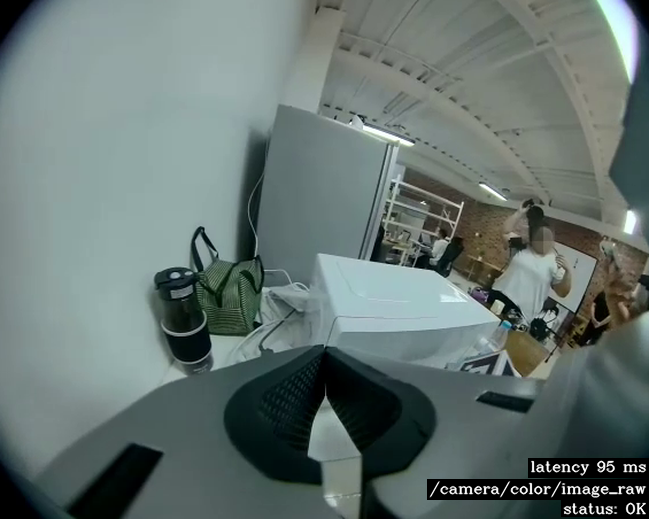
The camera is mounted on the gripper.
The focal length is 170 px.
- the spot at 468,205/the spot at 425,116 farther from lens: The spot at 468,205
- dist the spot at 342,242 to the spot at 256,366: 0.75 meters
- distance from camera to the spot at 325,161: 0.66 meters
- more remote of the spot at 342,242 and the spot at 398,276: The spot at 342,242
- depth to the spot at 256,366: 0.07 meters
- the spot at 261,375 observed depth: 0.07 meters
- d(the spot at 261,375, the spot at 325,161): 0.75 meters
